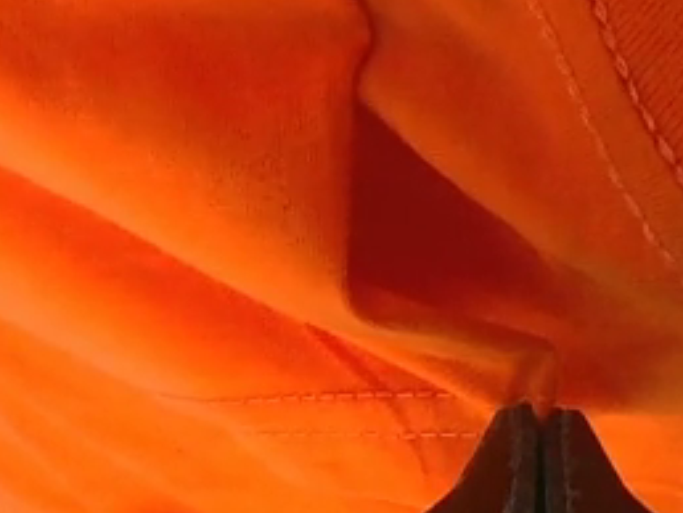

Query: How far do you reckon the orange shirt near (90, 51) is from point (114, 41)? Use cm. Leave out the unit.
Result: 0.5
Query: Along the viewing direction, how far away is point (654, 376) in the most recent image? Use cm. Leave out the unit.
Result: 13.9
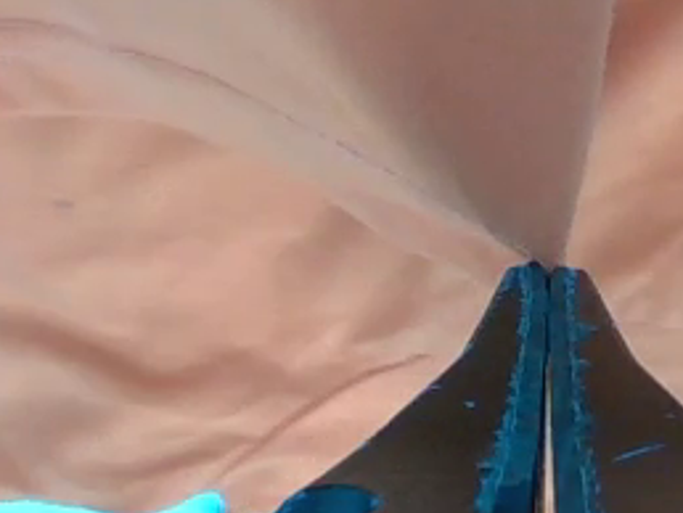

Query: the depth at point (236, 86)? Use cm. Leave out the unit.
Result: 20.6
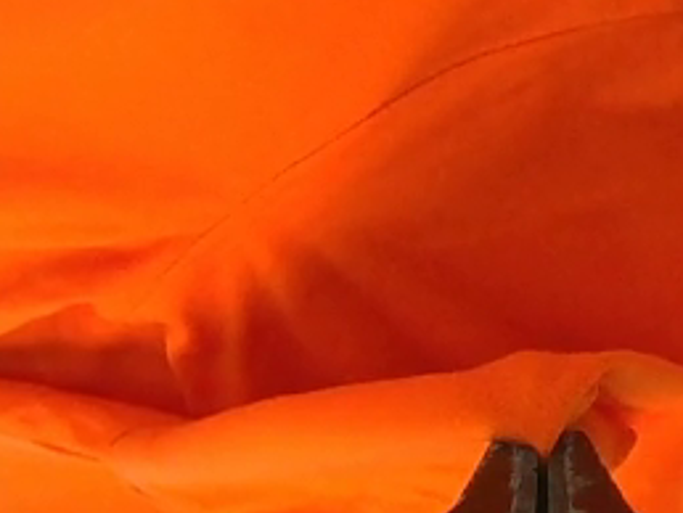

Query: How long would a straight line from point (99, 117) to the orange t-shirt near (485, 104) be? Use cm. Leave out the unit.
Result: 9.2
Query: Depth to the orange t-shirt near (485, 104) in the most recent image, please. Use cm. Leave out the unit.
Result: 20.1
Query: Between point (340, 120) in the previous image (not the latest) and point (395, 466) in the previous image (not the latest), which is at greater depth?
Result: point (340, 120) in the previous image (not the latest)
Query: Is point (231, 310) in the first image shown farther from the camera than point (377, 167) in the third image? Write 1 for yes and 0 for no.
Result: 0
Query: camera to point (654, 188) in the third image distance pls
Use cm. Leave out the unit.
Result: 19.3
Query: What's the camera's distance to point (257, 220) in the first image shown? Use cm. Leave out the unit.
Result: 15.0
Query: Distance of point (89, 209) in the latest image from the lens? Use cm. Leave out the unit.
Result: 26.3
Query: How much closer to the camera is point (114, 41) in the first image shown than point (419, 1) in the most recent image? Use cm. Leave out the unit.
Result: 4.2
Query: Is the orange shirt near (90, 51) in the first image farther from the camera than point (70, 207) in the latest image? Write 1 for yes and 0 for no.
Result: 0
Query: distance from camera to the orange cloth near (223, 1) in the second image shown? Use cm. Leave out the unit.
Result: 19.4
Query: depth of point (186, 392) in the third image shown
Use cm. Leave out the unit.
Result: 28.2
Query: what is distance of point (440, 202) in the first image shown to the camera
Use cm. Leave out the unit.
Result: 14.6
